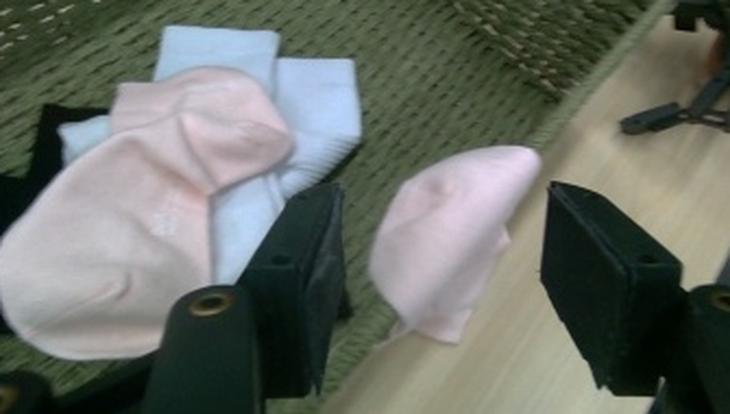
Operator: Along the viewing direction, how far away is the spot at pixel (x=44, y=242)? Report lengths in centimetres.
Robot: 19.7 cm from the camera.
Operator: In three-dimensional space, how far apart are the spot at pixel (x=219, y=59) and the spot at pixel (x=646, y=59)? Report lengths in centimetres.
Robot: About 32.5 cm.
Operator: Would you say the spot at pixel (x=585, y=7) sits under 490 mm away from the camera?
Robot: Yes
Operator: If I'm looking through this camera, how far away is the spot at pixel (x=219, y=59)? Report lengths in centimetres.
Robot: The depth is 28.8 cm.
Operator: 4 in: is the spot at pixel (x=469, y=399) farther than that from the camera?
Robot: Yes
